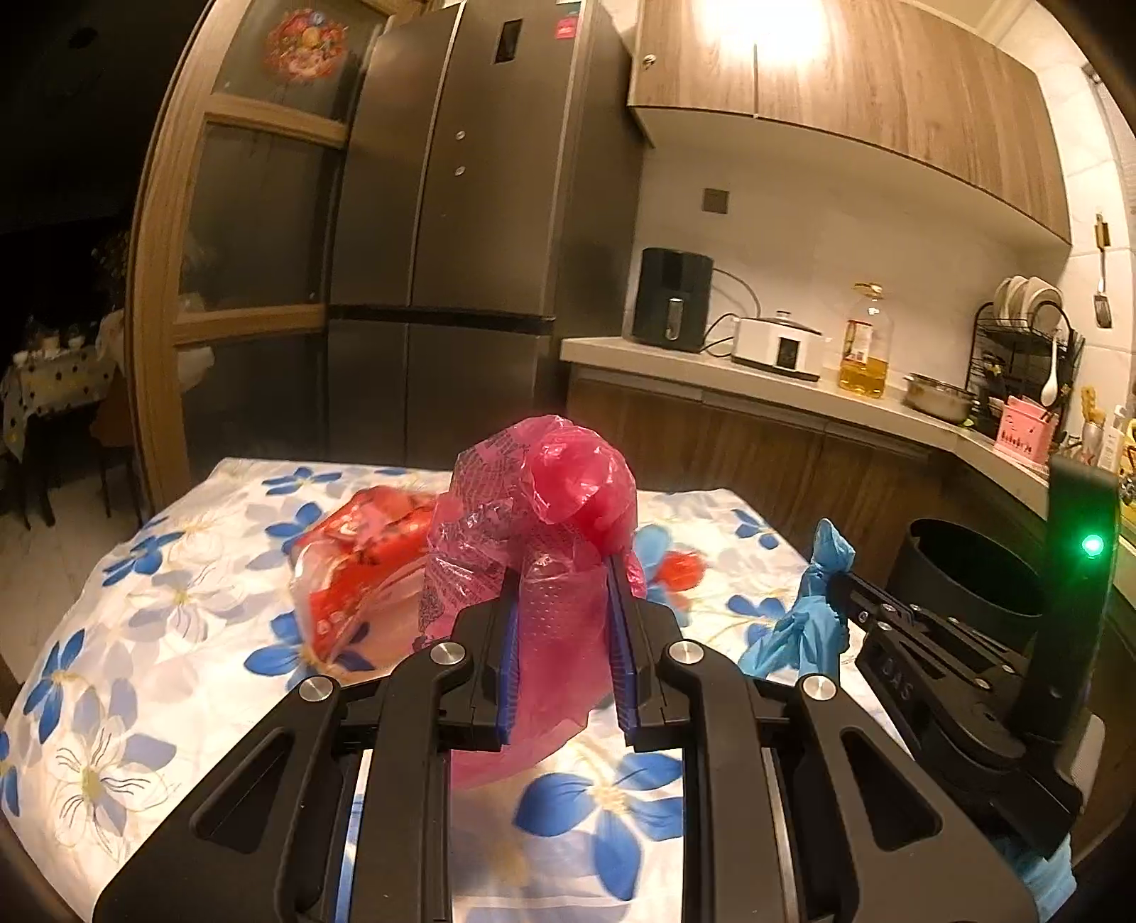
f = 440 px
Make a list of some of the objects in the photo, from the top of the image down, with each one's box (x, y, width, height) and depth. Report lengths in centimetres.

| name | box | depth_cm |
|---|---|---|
| gray refrigerator | [328, 0, 315, 468] | 84.1 |
| black air fryer | [632, 248, 82, 105] | 114.2 |
| cooking oil bottle | [839, 283, 53, 115] | 101.6 |
| white rice cooker | [731, 311, 93, 71] | 103.3 |
| red plastic bag | [291, 486, 144, 186] | 20.0 |
| blue glove | [738, 519, 117, 164] | 17.9 |

